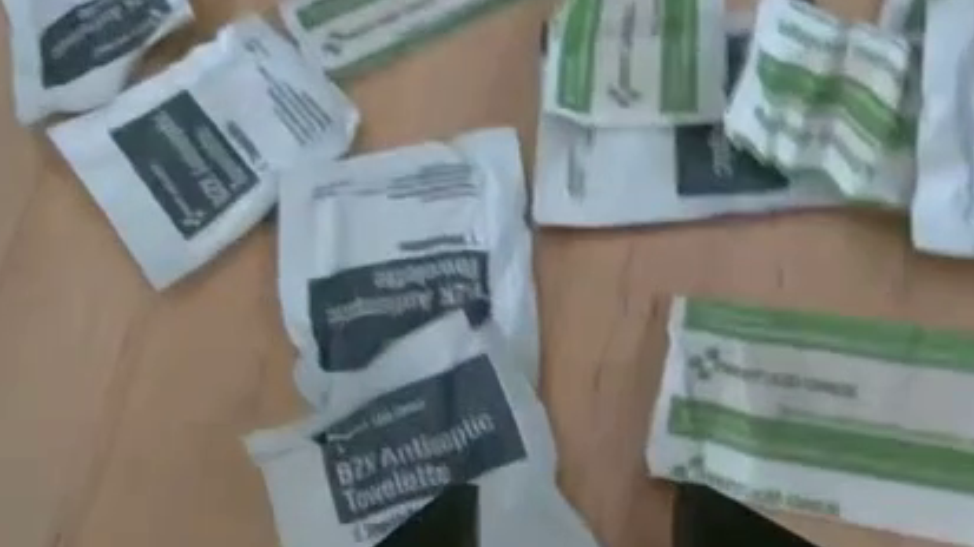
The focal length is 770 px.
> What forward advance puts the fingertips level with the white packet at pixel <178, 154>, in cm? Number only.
8.0
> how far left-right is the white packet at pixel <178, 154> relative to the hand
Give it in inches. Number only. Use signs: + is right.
-3.4
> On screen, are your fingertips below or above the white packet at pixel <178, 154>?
below
